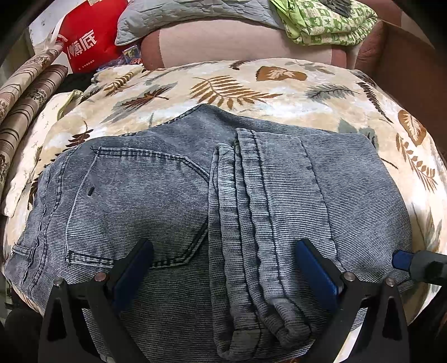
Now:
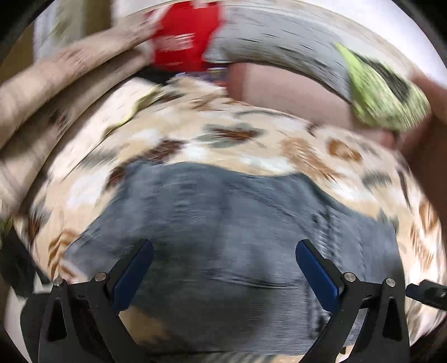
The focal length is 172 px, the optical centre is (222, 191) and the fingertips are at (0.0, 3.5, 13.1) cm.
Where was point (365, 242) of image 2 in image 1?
[320, 164]
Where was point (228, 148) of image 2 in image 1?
[128, 115]
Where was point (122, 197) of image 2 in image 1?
[32, 208]
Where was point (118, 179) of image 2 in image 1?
[34, 194]
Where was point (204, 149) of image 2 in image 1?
[106, 127]
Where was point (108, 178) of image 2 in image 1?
[29, 196]
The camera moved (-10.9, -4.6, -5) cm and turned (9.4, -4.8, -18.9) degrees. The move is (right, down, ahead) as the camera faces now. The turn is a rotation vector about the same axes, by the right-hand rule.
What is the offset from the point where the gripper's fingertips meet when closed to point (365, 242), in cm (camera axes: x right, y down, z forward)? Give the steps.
In image 1: (320, 164)
Lens distortion: too large to triangulate
Depth by eye ≈ 18.8 cm
Right of the camera ≈ 22.1 cm
Down from the camera ≈ 7.8 cm
Offset = (right, down, depth) - fingertips = (22.1, 7.8, 18.8) - (0.0, 3.5, 13.1) = (22.1, 4.3, 5.7) cm
Would the fingertips close on that exact spot? no
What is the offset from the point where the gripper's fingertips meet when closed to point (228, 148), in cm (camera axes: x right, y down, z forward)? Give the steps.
In image 1: (128, 115)
Lens distortion: too large to triangulate
Depth by eye ≈ 33.0 cm
Right of the camera ≈ 1.0 cm
Down from the camera ≈ -8.5 cm
Offset = (right, down, depth) - fingertips = (1.0, -8.5, 33.0) - (0.0, 3.5, 13.1) = (1.0, -12.0, 19.9) cm
Would the fingertips close on that exact spot? no
